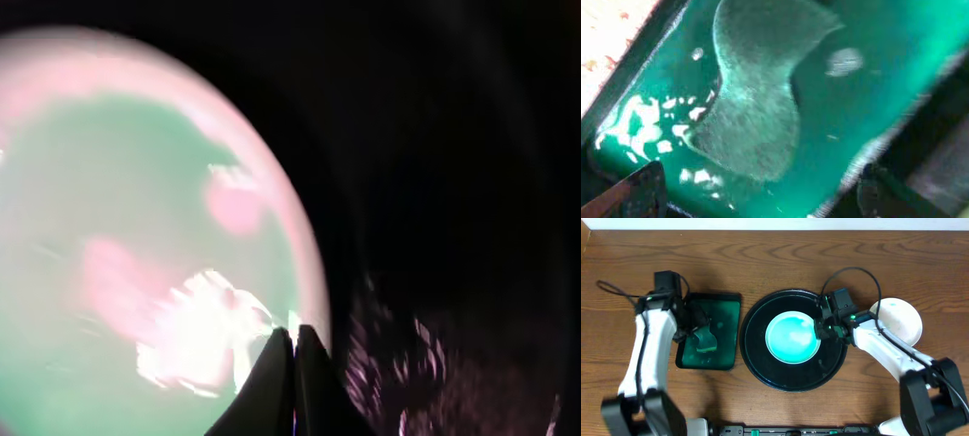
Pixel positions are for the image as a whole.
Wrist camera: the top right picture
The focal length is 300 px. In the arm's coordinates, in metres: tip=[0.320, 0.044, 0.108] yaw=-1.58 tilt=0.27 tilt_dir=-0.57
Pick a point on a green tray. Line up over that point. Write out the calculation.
Green tray: pixel (906, 10)
Spot straight below the gripper: (738, 88)
Offset right in the picture ≈ 0.114 m
Offset up in the picture ≈ 0.051 m
Picture right, in the arm's axes = (cos(yaw), sin(yaw)) = (cos(-1.58), sin(-1.58)) = (-0.009, -1.000)
Picture up, in the arm's axes = (-sin(yaw), cos(yaw)) = (1.000, -0.009)
Move = offset right × picture right + offset up × picture up = 0.114 × (-0.009, -1.000) + 0.051 × (1.000, -0.009) = (0.050, -0.114) m
Goal = tip + move = (0.320, 0.044) + (0.050, -0.114) = (0.370, -0.070) m
Length of the move = √(0.050² + (-0.114)²) = 0.124 m
Lined up already (within 0.02 m)? 0.124 ≥ 0.02, so no
